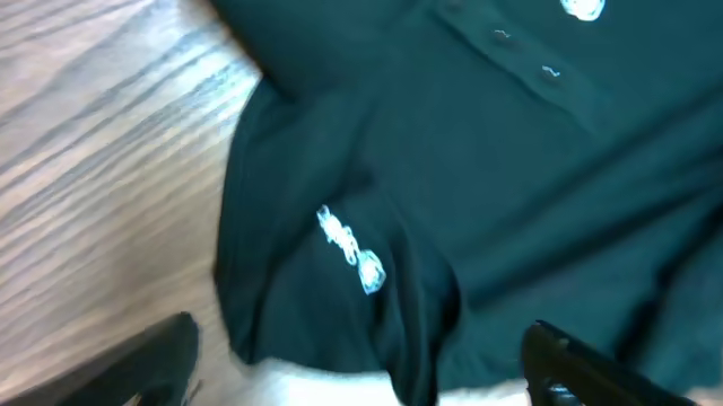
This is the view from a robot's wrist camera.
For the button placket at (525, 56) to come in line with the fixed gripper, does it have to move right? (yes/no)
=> no
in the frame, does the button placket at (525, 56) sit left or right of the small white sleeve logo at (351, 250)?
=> right
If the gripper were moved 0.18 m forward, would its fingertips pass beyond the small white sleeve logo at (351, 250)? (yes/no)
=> yes
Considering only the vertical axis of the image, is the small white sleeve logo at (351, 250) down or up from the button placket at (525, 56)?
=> down
